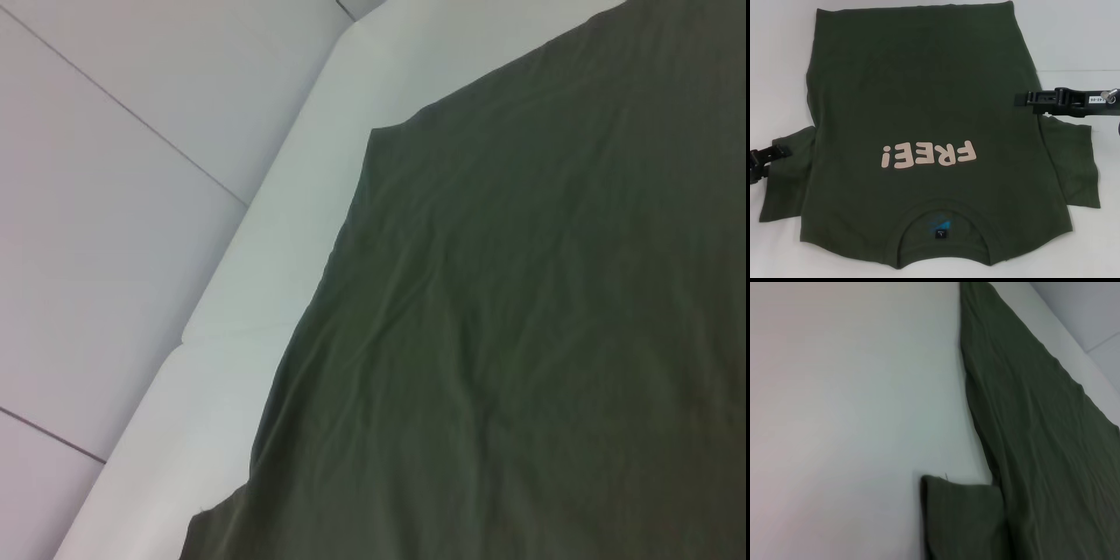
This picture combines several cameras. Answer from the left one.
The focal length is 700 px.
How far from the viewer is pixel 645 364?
366 mm

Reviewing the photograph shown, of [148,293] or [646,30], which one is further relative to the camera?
[148,293]

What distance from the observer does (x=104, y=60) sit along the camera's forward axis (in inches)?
34.76

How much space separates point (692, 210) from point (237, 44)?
0.77 metres

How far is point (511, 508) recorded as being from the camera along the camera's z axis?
37.3 centimetres

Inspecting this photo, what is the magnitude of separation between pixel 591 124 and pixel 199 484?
440 millimetres

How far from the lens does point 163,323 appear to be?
2.918 ft

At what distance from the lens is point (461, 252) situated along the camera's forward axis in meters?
0.54

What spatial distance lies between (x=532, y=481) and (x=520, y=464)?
0.56 inches

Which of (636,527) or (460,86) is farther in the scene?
(460,86)

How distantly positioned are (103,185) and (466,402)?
605 millimetres

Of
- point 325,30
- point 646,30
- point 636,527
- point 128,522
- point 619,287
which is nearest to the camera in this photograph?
point 636,527

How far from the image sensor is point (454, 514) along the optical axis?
0.40 m

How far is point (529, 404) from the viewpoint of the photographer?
1.330ft

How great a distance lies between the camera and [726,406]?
0.32 m

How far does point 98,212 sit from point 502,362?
0.60 metres

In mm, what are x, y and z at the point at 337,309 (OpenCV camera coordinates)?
(-38, 24, 629)

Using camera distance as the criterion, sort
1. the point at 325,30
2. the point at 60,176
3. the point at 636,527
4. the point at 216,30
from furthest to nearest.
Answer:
the point at 325,30 > the point at 216,30 > the point at 60,176 > the point at 636,527

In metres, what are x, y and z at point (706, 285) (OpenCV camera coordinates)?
(0.169, 0.001, 0.369)

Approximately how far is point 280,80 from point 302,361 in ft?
1.89

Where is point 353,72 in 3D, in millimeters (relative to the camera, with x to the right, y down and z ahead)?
(-36, -295, 990)

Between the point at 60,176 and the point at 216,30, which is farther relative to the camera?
the point at 216,30

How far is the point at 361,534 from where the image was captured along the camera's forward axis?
0.44m
